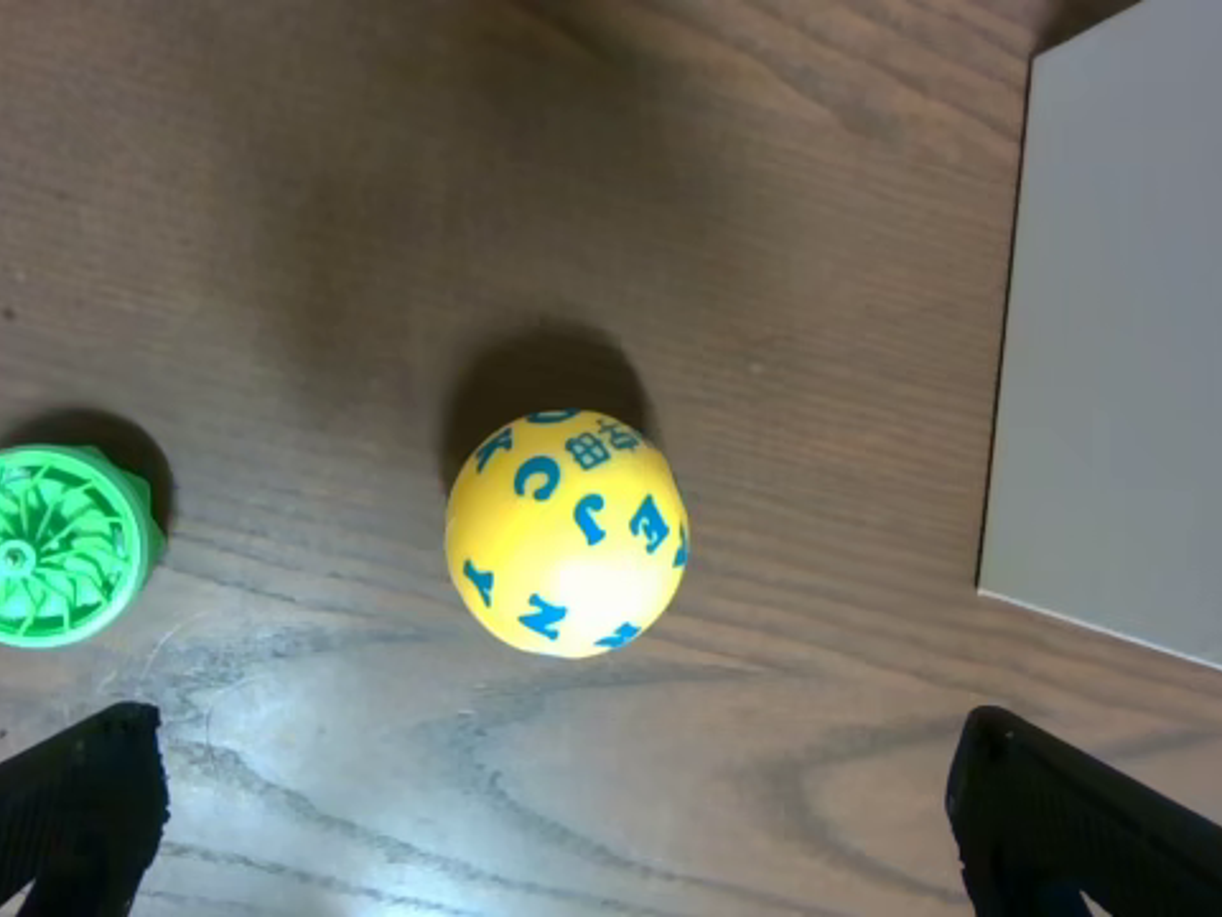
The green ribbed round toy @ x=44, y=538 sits 20.4cm from the camera.
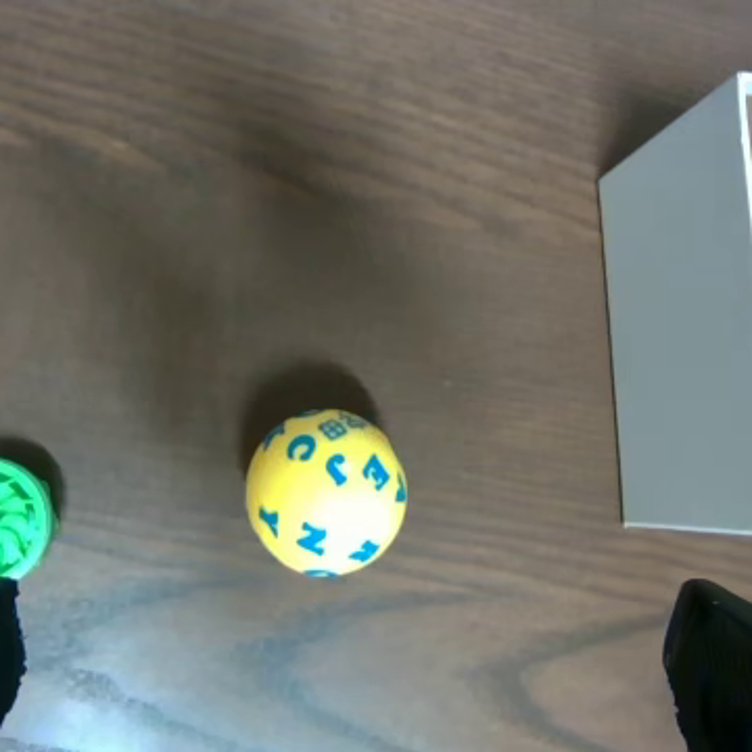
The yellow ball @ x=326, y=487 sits 25.0cm from the camera.
